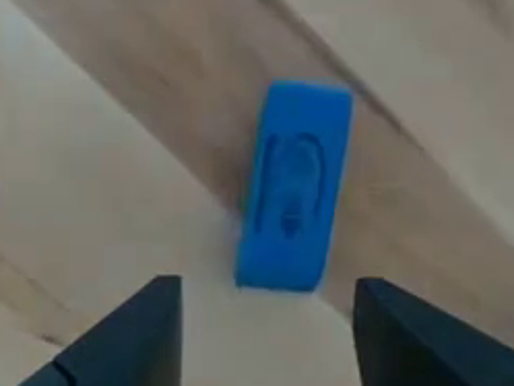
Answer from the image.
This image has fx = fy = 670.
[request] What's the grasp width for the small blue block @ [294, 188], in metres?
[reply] approx. 0.020m
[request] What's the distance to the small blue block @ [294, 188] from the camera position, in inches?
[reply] approx. 6.1in
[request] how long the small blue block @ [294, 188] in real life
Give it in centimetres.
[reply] approx. 4.8cm
